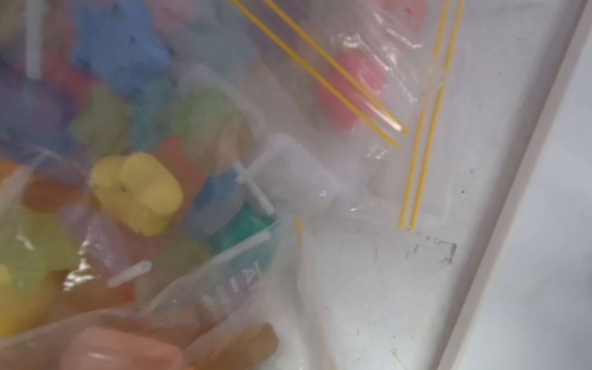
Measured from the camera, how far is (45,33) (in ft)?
0.289

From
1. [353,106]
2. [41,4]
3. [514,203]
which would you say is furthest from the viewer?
[514,203]

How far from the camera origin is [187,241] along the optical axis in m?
0.101

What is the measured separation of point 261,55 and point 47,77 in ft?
0.170

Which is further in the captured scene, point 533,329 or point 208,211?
point 533,329

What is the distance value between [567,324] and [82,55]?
0.713 ft

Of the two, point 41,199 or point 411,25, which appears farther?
point 411,25

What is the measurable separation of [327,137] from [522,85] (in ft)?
0.290

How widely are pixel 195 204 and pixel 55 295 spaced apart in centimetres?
4.0

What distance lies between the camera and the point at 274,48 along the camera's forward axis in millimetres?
102

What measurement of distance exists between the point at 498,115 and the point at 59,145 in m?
0.148

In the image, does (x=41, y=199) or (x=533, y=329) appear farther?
(x=533, y=329)

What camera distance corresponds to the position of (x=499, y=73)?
0.130 metres

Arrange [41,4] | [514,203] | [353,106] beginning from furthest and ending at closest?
[514,203] > [353,106] > [41,4]

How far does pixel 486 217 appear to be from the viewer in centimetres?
13.6

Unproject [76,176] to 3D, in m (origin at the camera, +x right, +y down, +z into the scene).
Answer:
(-0.054, -0.002, 0.092)

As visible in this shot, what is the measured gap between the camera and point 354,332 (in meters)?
0.132

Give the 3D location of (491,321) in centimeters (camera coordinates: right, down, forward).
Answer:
(9.0, 5.9, 14.1)

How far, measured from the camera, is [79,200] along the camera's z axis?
9.2 cm

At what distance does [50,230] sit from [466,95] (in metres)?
0.140

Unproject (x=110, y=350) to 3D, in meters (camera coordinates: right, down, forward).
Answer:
(-0.048, 0.042, 0.093)

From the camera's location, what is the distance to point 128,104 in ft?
0.308

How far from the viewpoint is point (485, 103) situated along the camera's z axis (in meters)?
0.130
